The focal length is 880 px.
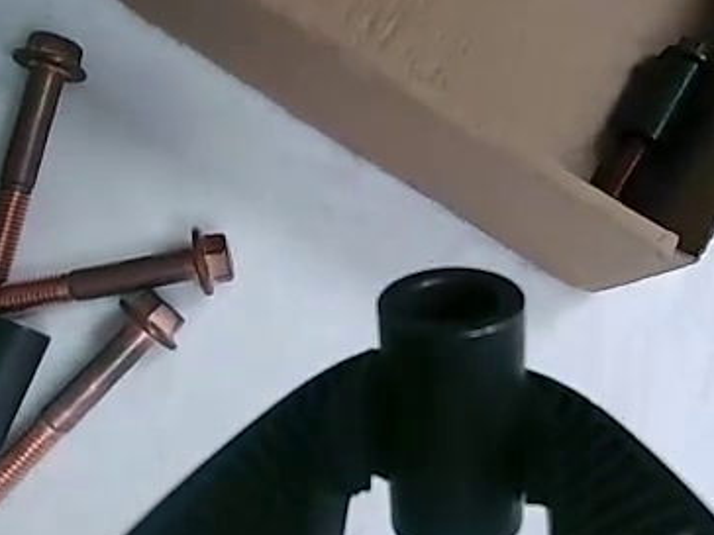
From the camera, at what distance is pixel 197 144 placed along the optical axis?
0.293 metres

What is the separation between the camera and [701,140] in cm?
28.9

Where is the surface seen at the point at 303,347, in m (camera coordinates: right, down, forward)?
(-0.017, 0.025, 0.283)

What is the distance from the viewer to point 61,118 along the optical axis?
11.38 inches

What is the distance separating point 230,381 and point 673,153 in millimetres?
169

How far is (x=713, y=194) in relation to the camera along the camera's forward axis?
254 millimetres

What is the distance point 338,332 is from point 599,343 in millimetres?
91

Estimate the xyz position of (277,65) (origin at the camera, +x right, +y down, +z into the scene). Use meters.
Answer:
(-0.023, -0.060, 0.270)

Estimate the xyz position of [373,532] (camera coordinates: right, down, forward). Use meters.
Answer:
(0.005, 0.081, 0.275)

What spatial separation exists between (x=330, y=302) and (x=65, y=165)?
9.0cm

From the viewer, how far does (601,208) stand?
0.775ft

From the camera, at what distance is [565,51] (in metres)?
0.316

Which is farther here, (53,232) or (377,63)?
(53,232)

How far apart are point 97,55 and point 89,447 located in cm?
12.2

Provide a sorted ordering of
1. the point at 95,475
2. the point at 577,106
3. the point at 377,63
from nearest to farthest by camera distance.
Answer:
the point at 377,63
the point at 95,475
the point at 577,106

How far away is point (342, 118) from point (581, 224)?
8.2 cm

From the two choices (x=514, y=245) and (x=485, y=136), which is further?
(x=514, y=245)

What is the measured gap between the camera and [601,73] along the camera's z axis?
0.316 m

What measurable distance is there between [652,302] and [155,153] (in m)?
0.175

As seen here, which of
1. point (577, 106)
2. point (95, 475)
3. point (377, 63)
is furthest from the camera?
point (577, 106)

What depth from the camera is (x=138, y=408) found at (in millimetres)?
274

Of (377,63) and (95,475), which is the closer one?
(377,63)

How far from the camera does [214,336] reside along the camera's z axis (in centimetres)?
28.0
